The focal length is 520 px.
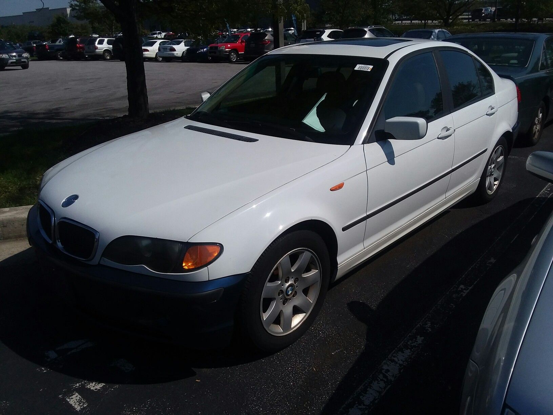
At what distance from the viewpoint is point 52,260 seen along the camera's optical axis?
2904mm

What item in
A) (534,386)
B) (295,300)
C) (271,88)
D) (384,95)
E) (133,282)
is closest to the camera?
(534,386)

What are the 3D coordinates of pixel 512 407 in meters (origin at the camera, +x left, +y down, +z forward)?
(-0.72, 0.61, 1.57)

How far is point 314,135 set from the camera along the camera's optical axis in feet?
11.6

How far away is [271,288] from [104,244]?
3.05ft

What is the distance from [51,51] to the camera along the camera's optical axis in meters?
38.0

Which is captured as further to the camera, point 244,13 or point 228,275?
point 244,13

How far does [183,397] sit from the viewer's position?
2.79m

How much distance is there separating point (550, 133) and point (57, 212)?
8.48 meters

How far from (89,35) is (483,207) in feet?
190

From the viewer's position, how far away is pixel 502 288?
7.57 feet

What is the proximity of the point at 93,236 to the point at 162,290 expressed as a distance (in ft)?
1.67

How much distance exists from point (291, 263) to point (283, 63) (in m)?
2.01

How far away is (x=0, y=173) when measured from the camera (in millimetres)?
6191

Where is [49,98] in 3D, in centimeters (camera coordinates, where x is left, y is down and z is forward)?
(634, -305, 1443)

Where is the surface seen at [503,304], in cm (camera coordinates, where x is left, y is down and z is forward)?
(-92, 39, 209)

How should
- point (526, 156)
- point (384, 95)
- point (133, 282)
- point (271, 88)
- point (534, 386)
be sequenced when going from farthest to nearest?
point (526, 156), point (271, 88), point (384, 95), point (133, 282), point (534, 386)

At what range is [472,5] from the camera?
4603cm

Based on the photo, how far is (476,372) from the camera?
1893mm

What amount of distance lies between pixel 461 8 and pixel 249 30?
18.3 meters

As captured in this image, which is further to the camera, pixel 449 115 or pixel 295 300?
pixel 449 115

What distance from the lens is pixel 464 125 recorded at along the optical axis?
4.45m
